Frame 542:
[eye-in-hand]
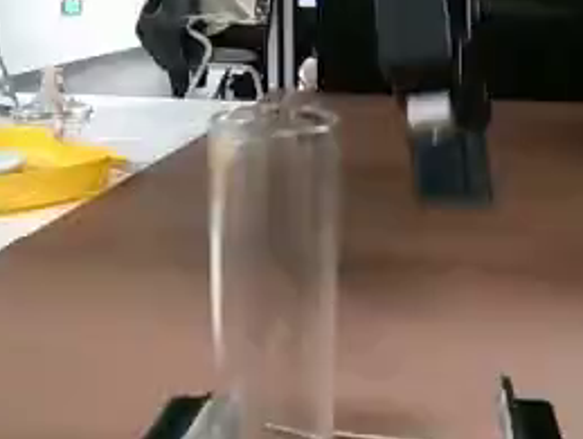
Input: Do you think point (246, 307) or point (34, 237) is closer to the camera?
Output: Point (246, 307) is closest.
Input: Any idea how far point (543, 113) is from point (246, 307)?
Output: Around 107.6 cm, point to point.
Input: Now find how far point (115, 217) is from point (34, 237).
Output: I get 7.1 cm.
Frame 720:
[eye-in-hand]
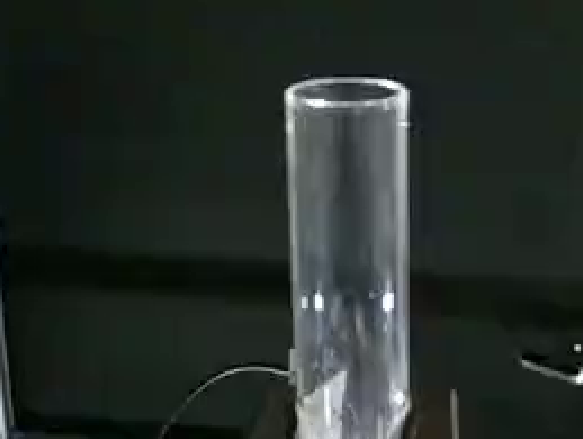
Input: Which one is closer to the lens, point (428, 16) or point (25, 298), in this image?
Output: Closer: point (428, 16)
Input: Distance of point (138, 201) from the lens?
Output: It's roughly 152.6 cm from the lens.
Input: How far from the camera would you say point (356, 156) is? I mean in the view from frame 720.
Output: Point (356, 156) sits about 12.7 cm away.
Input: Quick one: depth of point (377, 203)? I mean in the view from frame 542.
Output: That's 74.6 cm.
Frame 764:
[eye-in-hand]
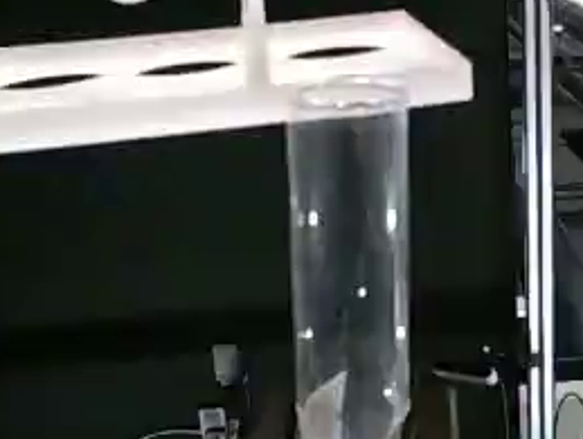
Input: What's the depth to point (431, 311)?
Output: 150.0 cm from the camera.
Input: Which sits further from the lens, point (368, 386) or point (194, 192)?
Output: Point (194, 192) is further away.
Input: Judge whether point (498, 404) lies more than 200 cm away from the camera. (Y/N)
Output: N
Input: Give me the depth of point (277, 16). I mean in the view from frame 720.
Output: 137.8 cm.
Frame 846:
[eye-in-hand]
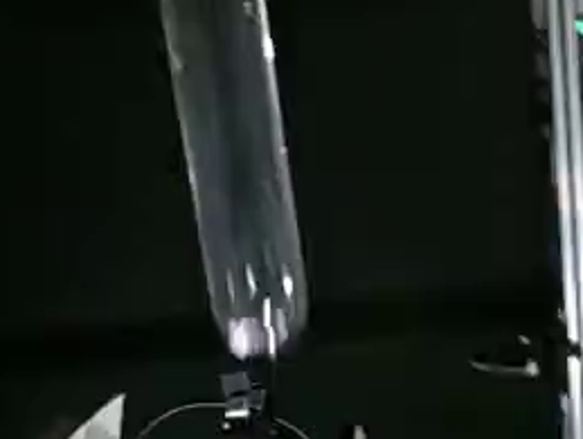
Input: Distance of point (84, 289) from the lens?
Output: Approximately 153.2 cm.
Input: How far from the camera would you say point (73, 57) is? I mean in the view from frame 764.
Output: Its depth is about 19.5 cm.
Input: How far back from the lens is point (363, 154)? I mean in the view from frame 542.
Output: 93.3 cm.
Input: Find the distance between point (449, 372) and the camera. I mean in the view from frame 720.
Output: It's about 153.5 cm away.
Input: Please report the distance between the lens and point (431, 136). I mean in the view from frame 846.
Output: Maybe 140.6 cm.
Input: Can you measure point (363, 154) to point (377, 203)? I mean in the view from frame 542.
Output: Approximately 19.5 cm.
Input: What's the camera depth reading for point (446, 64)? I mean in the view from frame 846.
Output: It's 136.9 cm away.
